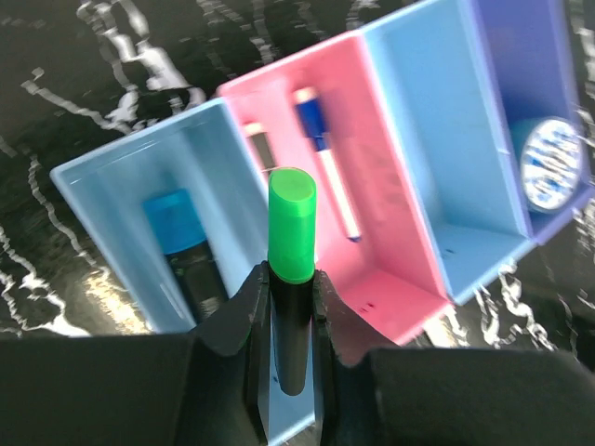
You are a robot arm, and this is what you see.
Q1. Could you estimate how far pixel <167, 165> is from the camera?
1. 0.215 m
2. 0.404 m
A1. 1

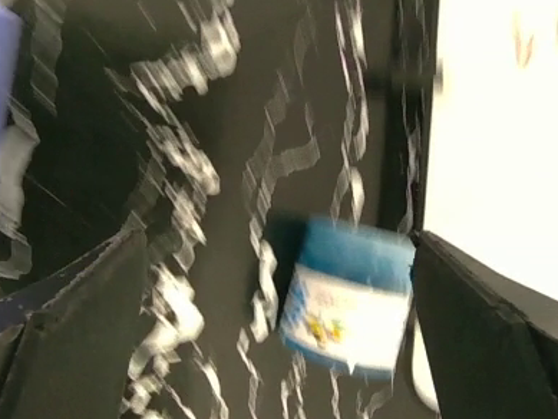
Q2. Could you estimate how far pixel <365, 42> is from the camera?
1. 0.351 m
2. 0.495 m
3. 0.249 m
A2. 1

